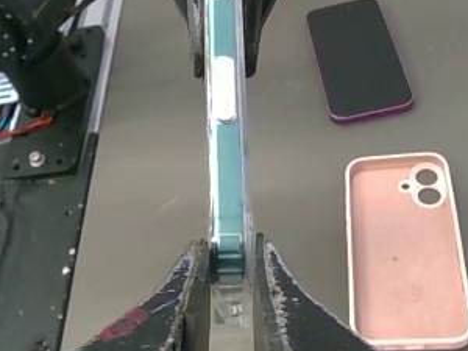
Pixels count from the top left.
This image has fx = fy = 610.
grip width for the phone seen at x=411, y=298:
7.7 cm.
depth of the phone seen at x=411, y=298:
39.9 cm.
